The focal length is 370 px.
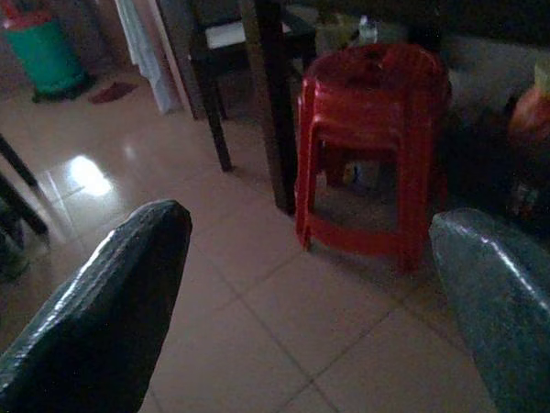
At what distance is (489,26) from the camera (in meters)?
0.413

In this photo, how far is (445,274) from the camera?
9.5 centimetres

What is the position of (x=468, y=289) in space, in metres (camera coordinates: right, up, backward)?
(0.043, -0.018, -0.083)

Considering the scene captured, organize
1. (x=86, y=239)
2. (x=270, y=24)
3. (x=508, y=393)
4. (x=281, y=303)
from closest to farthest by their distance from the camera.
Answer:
(x=508, y=393)
(x=270, y=24)
(x=281, y=303)
(x=86, y=239)

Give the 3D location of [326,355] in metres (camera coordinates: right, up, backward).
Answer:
(0.115, -0.329, -0.833)

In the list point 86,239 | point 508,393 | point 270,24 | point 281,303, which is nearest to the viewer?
point 508,393

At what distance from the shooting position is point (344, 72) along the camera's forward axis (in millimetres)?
780

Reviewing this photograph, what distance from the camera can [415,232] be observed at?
2.751 ft

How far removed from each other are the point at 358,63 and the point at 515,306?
813mm

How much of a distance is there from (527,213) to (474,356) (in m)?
1.104

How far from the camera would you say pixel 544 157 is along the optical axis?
0.903m

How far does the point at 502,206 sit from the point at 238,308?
2.530ft

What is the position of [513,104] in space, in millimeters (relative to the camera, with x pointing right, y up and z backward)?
(635, 272, -995)

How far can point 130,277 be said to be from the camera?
0.225 ft

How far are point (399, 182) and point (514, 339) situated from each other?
0.748m

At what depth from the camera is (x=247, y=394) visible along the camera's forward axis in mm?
804

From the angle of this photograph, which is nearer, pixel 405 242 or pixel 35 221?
pixel 405 242

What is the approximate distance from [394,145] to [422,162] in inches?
2.69

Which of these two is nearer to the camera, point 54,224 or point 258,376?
point 258,376

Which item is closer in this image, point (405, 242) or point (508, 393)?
point (508, 393)

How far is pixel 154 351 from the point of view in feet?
0.257

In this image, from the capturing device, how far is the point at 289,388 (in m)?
0.796

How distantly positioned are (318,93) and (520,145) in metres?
0.559
